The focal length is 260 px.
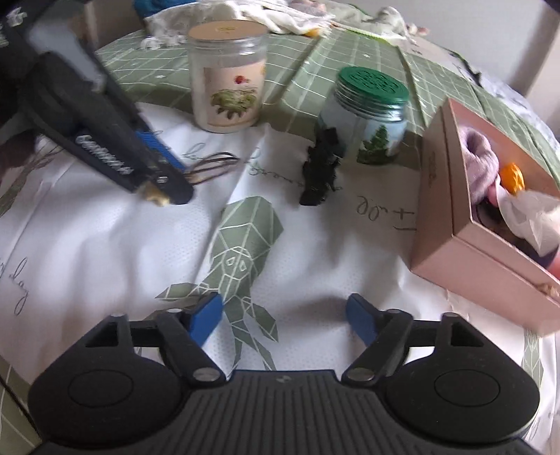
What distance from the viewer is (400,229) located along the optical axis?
0.635 feet

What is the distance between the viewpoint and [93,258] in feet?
0.492

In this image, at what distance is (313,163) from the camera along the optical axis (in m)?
0.189

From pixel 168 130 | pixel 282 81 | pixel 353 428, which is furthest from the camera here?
pixel 282 81

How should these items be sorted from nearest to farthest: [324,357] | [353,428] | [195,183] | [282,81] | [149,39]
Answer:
1. [353,428]
2. [324,357]
3. [195,183]
4. [282,81]
5. [149,39]

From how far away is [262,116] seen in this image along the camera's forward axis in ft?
0.823

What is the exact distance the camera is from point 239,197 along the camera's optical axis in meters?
0.192

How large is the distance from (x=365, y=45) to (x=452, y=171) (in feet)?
1.536

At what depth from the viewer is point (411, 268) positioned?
6.83 inches

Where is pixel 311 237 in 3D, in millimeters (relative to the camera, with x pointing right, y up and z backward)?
(19, 0, -184)

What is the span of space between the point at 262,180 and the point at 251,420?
0.182m

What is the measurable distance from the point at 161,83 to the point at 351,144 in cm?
26.0

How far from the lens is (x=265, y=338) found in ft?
0.471

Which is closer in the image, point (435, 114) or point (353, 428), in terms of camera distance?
point (353, 428)

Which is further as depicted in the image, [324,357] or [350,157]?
[350,157]

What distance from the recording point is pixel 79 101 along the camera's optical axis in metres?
0.083

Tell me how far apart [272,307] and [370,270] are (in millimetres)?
70

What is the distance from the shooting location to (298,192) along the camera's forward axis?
0.204 meters

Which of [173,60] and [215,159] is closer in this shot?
[215,159]

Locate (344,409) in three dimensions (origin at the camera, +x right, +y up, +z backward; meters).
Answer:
(0.013, -0.037, -0.046)

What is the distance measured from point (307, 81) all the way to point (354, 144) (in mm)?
164

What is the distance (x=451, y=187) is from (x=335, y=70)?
28.6 centimetres

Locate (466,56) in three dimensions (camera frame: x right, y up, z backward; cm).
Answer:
(90.6, 90.0, -82.2)
